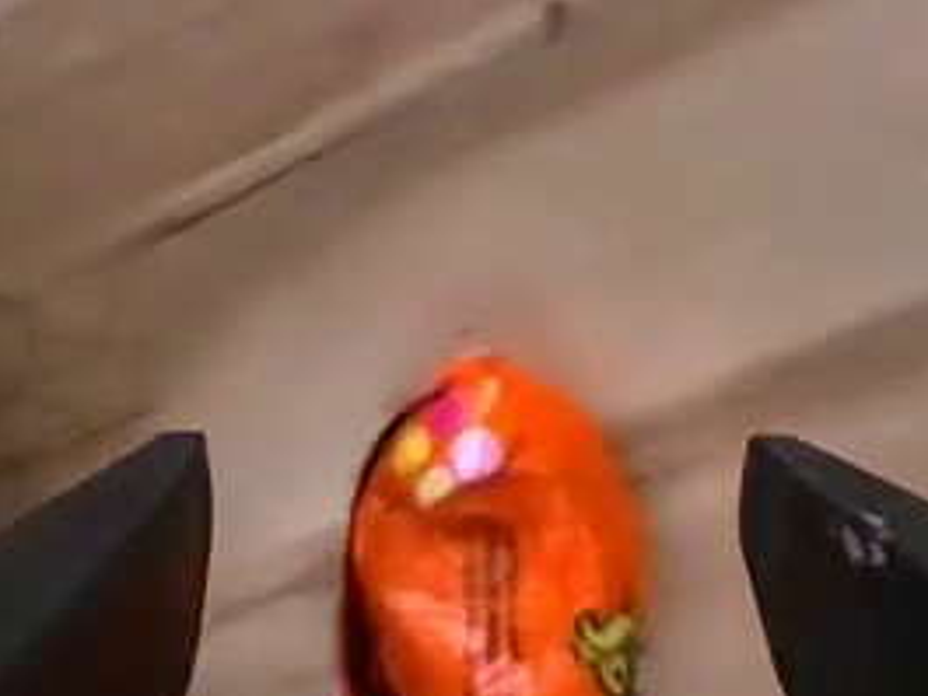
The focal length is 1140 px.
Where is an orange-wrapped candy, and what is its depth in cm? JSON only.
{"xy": [499, 554], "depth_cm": 11.4}
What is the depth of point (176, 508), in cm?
9.1
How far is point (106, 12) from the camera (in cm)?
11.7
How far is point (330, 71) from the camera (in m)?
0.116
